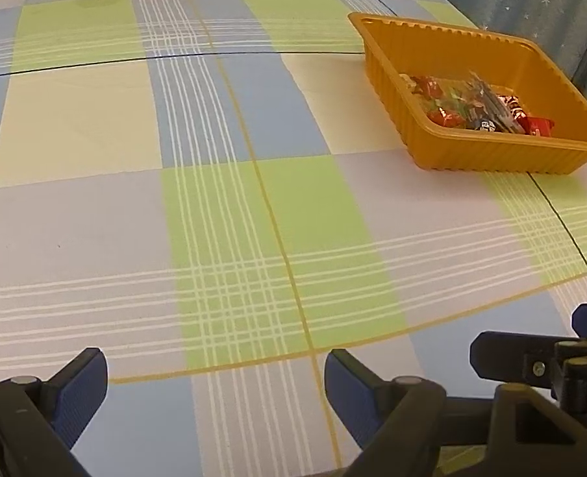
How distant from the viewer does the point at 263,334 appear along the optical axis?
0.997ft

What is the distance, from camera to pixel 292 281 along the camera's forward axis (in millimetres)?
334

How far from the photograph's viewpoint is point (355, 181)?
411mm

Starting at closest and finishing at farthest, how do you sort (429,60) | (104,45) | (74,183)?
(74,183) < (104,45) < (429,60)

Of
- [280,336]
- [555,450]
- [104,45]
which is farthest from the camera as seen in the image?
[104,45]

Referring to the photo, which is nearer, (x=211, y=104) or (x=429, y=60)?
(x=211, y=104)

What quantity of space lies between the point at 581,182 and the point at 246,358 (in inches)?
17.15

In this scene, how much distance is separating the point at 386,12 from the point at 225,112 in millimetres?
368

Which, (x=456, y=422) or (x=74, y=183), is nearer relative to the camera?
(x=456, y=422)

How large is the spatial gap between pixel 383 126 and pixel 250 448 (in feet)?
1.093

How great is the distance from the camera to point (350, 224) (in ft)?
1.239

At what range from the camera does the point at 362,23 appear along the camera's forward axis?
18.79 inches

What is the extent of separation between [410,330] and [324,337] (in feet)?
0.206

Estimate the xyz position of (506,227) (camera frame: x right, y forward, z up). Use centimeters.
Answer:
(19.5, 41.4, 1.0)

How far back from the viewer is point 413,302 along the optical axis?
0.342 m

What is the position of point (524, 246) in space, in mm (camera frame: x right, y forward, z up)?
(210, 403, -7)

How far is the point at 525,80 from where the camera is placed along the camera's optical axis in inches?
22.09

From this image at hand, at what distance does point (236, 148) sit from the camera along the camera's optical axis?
410 mm

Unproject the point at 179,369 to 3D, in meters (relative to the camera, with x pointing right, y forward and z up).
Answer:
(-0.067, 0.277, -0.079)

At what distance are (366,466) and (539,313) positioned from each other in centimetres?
34.8

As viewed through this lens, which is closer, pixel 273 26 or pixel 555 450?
pixel 555 450

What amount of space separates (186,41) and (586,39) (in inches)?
51.48

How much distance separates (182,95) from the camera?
0.445m
